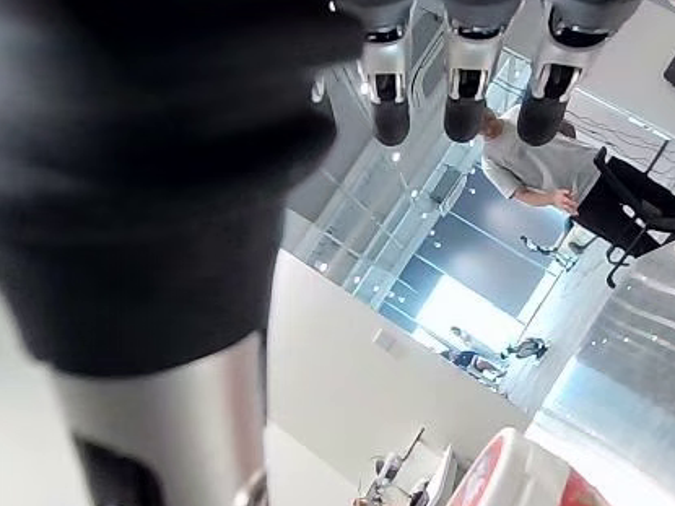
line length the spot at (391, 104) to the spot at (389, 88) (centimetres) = 0.8
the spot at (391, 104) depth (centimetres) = 17.8
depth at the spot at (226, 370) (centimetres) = 6.8
